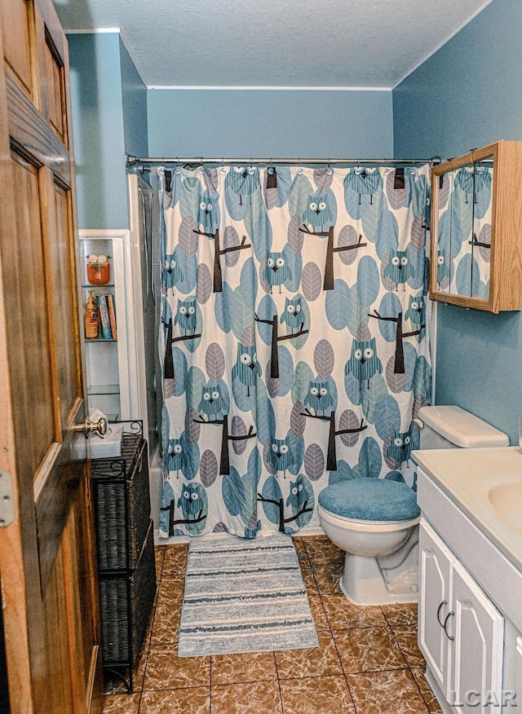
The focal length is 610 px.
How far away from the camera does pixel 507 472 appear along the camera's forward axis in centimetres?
190

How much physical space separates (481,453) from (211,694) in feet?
4.11

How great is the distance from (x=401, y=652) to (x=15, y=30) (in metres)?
2.32

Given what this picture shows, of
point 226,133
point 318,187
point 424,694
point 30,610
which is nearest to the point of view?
point 30,610

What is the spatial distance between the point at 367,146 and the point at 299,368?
146cm

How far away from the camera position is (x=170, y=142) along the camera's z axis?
11.5ft

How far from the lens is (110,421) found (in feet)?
9.07

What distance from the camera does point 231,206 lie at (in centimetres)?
298

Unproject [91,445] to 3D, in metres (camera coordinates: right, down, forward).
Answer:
(-0.59, 0.31, 2.12)

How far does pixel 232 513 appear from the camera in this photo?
322cm

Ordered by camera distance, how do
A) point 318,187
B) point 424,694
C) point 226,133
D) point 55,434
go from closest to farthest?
point 55,434 < point 424,694 < point 318,187 < point 226,133

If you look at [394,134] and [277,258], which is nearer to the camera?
[277,258]

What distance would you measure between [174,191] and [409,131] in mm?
1354

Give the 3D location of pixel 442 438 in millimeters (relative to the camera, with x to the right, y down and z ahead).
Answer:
(749, 338, 2518)

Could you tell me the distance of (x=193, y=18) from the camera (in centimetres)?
251

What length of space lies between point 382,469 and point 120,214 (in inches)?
72.6

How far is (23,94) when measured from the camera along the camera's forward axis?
42.5 inches

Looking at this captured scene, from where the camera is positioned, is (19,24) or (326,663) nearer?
(19,24)

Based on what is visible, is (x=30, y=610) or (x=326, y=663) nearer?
(x=30, y=610)

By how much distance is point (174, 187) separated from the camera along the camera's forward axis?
2.94m

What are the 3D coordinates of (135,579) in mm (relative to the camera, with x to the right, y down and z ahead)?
(-446, 792, 2176)

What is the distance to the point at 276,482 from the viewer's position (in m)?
3.22

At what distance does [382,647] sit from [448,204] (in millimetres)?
1831
